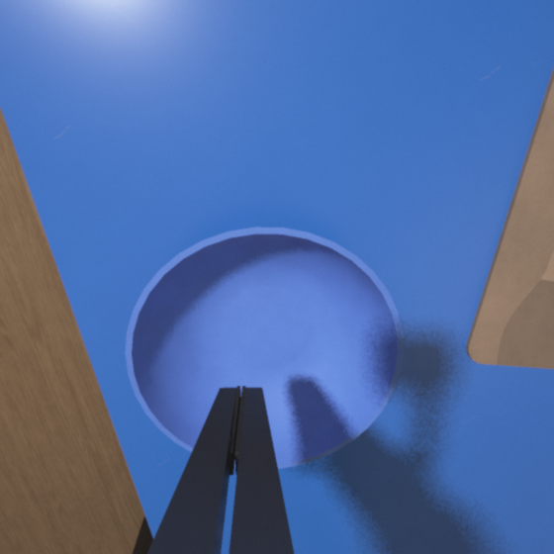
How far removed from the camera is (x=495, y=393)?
0.782ft

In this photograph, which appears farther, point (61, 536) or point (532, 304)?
point (61, 536)

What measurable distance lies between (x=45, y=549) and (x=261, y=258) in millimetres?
1987

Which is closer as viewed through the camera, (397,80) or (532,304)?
(397,80)

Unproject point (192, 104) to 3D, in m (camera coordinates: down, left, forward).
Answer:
(-0.086, 0.042, 0.173)

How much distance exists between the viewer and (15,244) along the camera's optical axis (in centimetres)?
105.0

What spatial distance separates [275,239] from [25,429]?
1.546 metres

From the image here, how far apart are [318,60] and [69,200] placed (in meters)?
0.147

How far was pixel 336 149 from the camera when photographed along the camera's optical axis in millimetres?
183

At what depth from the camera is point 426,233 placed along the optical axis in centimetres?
20.0

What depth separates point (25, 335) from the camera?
3.766ft

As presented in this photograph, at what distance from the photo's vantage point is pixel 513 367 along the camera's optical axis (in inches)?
9.14

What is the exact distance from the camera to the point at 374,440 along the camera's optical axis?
0.811ft

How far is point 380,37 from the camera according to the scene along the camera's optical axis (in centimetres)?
16.7

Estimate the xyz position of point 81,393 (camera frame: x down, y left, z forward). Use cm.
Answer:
(41.2, 69.2, 122.9)

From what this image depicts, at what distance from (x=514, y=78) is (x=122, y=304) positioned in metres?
0.244

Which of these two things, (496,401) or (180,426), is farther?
(496,401)

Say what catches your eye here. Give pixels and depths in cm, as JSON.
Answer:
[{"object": "bowl", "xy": [267, 338], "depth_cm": 21.3}]
